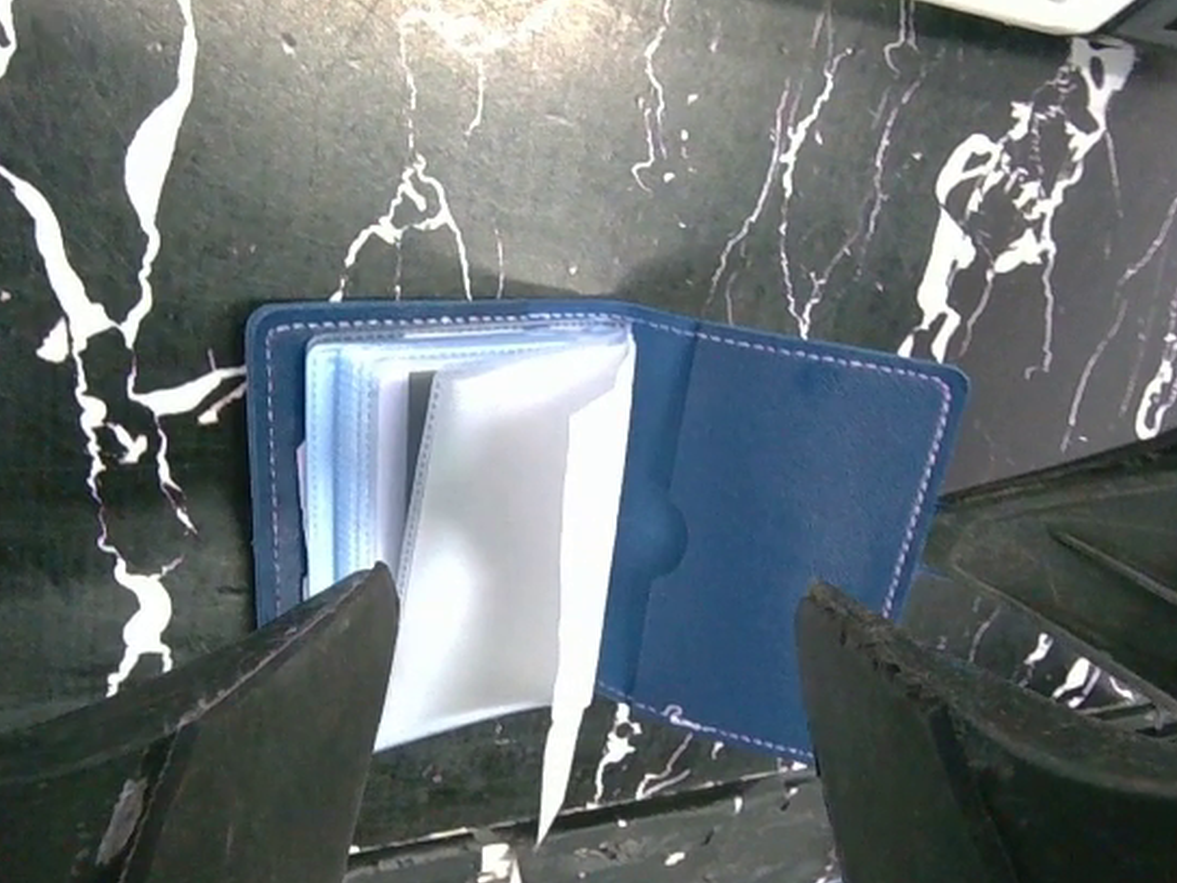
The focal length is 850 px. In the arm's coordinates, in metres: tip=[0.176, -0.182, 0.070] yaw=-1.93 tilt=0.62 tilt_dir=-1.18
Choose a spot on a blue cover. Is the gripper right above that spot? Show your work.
Blue cover: at (786, 457)
Spot straight below the gripper: (509, 502)
Error right in the picture ≈ 0.058 m
Error up in the picture ≈ 0.006 m
Picture right, in the arm's axes = (cos(yaw), sin(yaw)) = (cos(-1.93), sin(-1.93)) = (-0.352, -0.936)
Picture up, in the arm's axes = (-sin(yaw), cos(yaw)) = (0.936, -0.352)
Move = error right * picture right + error up * picture up = 0.058 * (-0.352, -0.936) + 0.006 * (0.936, -0.352) = (-0.015, -0.056) m
Target = tip + move = (0.176, -0.182) + (-0.015, -0.056) = (0.161, -0.238) m
Distance to move = sqrt((-0.015)^2 + (-0.056)^2) = 0.058 m
Lined up (within 0.02 m)? 0.058 >= 0.02, so no
